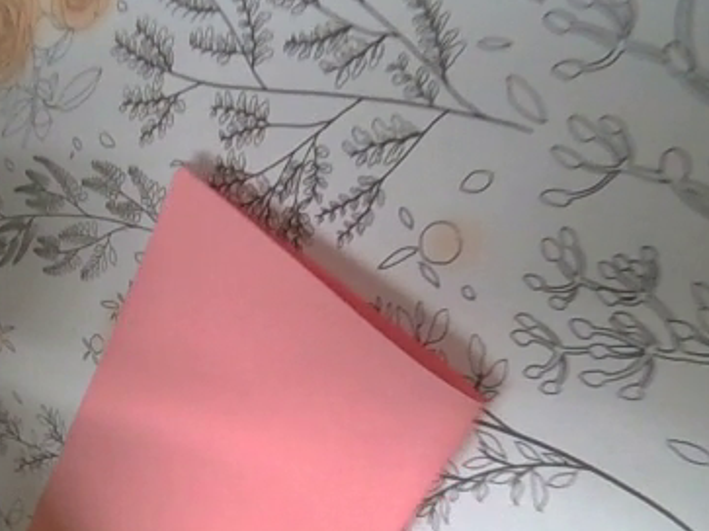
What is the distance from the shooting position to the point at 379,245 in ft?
0.545

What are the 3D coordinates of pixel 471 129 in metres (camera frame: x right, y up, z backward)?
(0.022, 0.026, -0.157)

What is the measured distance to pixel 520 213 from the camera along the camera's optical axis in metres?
0.151

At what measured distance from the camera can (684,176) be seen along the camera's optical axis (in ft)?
0.449

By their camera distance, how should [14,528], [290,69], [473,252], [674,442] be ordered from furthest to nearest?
1. [14,528]
2. [290,69]
3. [473,252]
4. [674,442]

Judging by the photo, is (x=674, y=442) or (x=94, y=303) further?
(x=94, y=303)

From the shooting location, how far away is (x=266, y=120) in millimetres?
184

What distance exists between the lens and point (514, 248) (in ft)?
0.495

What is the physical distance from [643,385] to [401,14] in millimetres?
88

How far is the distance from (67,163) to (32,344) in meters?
0.058

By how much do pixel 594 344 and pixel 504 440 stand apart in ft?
0.082

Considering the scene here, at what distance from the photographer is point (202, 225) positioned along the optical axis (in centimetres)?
18.9

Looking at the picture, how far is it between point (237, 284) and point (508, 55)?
77 mm

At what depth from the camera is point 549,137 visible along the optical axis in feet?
0.488

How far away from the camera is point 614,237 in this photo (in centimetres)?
14.2

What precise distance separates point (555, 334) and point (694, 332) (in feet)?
0.075

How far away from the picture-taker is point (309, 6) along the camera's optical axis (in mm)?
179

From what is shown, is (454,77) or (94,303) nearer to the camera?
(454,77)

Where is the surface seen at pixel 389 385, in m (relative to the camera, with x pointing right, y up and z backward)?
(0.007, -0.025, -0.160)

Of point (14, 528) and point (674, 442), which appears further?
point (14, 528)

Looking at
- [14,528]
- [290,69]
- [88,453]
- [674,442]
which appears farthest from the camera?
[14,528]

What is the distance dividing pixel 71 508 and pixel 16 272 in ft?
0.253

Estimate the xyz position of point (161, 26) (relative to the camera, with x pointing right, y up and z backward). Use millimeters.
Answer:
(-52, 63, -204)
